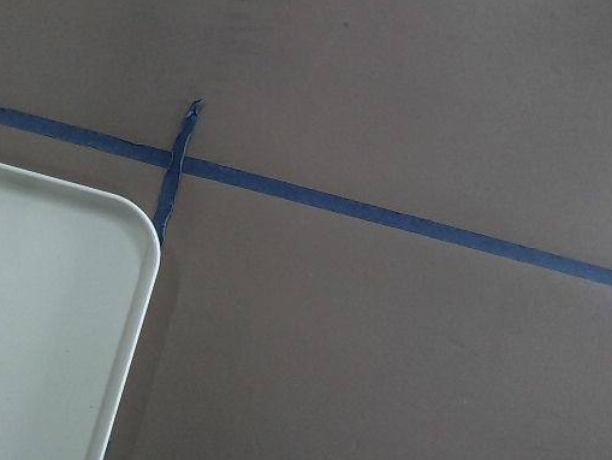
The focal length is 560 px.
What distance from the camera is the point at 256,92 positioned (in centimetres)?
33.7

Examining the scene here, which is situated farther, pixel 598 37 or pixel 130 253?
pixel 598 37

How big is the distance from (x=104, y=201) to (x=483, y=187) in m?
0.229

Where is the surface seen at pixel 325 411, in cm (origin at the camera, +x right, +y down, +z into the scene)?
(1.1, 10.6, 32.5)

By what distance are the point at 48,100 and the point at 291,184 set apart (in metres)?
0.147

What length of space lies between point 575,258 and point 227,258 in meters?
0.220

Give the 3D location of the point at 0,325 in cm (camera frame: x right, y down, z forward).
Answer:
(-16.6, 5.2, 29.9)

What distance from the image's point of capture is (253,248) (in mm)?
328

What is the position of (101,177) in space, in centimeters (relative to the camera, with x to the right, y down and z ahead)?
(-11.7, -3.0, 31.8)

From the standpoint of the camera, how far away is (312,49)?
345mm

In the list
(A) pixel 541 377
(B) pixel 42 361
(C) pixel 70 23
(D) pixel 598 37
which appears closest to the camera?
(B) pixel 42 361

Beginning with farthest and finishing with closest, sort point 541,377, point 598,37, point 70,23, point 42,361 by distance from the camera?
point 598,37 → point 541,377 → point 70,23 → point 42,361

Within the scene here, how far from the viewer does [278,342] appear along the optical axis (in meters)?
0.325

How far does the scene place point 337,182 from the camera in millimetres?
340

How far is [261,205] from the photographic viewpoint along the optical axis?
33.1cm

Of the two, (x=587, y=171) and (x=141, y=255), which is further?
(x=587, y=171)

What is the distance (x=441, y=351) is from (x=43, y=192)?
0.818 feet

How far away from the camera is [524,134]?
0.362 metres

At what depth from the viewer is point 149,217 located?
0.320 meters

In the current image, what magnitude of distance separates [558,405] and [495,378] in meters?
0.044

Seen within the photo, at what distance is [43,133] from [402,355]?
0.804ft

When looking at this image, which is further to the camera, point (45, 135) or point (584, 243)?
point (584, 243)

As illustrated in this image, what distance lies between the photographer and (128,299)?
1.017 ft
